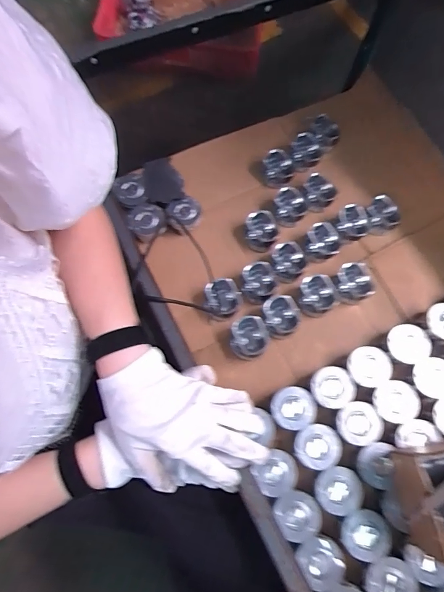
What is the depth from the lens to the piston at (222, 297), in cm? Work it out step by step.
Edge pixels: (222, 278), (222, 316)
Actual size across the line of sight ~ 8.0 cm
Apparent size = 316 - 278 = 38 px
Focal length ~ 370 px
Distance = focal length * actual size / apparent size = 370 * 8.0 / 38 = 77.9 cm
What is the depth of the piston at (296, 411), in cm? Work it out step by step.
Edge pixels: (269, 408), (317, 408)
Actual size across the line of sight ~ 9.0 cm
Apparent size = 317 - 269 = 48 px
Distance = focal length * actual size / apparent size = 370 * 9.0 / 48 = 69.4 cm
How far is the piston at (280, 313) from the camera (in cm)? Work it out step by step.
Edge pixels: (280, 295), (280, 337)
Actual size across the line of sight ~ 8.7 cm
Apparent size = 337 - 295 = 42 px
Distance = focal length * actual size / apparent size = 370 * 8.7 / 42 = 76.6 cm
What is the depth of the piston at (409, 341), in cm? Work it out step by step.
Edge pixels: (386, 344), (432, 344)
Actual size across the line of sight ~ 9.0 cm
Apparent size = 432 - 386 = 46 px
Distance = focal length * actual size / apparent size = 370 * 9.0 / 46 = 72.4 cm
